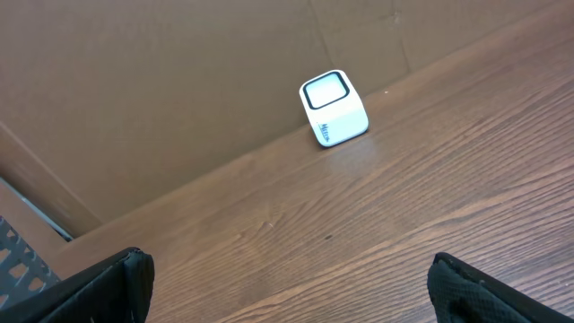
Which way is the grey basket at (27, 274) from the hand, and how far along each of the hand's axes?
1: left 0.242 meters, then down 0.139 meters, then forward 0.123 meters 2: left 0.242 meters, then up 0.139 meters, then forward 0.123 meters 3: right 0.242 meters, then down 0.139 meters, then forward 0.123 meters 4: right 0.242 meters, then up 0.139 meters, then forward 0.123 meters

1: left 0.242 meters, then down 0.139 meters, then forward 0.123 meters

